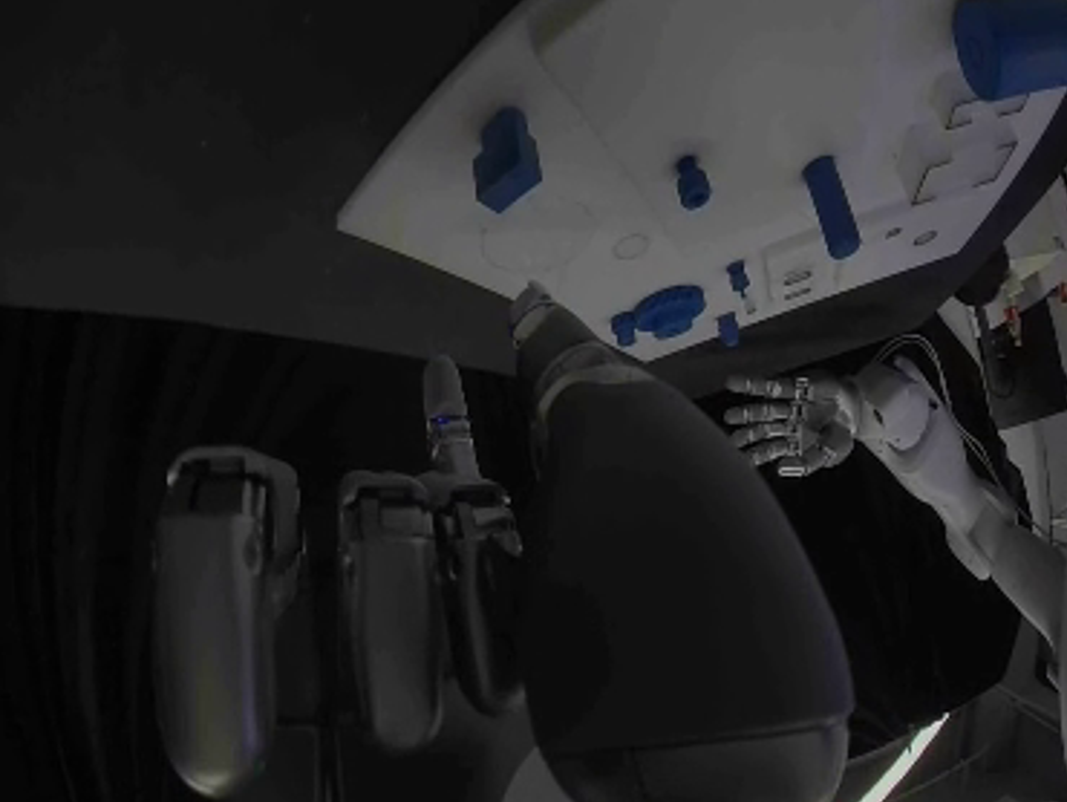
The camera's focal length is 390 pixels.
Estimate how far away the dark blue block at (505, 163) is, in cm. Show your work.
Actual span ≈ 2.9 cm
Edge pixels: (499, 114), (511, 203)
Span in pixels = √((511 − 499)² + (203 − 114)²) = 90 px
Depth = focal length × actual span / span in pixels = 390 × 2.9 / 90 = 12.6 cm
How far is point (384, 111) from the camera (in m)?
0.119
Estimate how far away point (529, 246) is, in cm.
21.2
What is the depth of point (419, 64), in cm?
10.6
